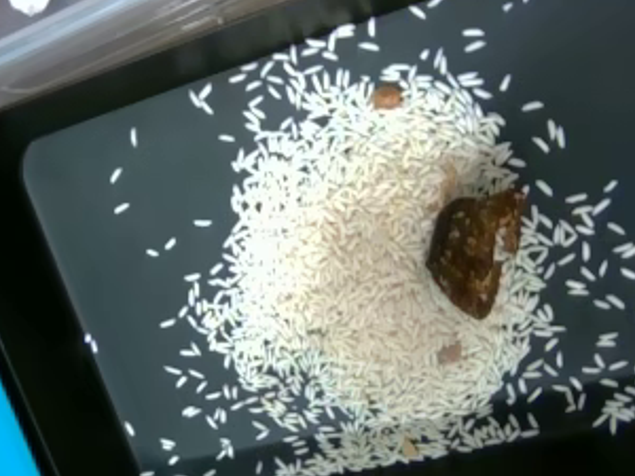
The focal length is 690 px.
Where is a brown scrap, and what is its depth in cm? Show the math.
Pixel: (479, 221)
Edge pixels: (449, 299), (493, 196)
Span in the image = sqrt((493 - 449)^2 + (299 - 196)^2) = 112 px
True span ≈ 3.6 cm
Depth = focal length * true span / span in the image = 690 * 3.6 / 112 = 22.2 cm
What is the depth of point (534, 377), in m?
0.26
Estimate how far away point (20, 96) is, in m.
0.23
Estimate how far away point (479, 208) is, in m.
0.22
